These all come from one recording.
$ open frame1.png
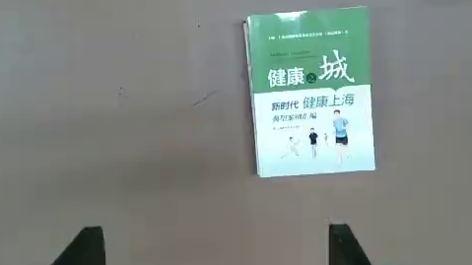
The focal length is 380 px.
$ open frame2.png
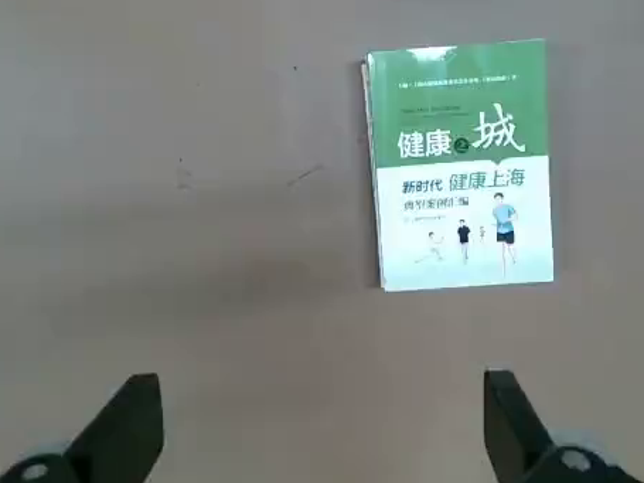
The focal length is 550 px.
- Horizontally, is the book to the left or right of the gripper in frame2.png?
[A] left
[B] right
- [B]
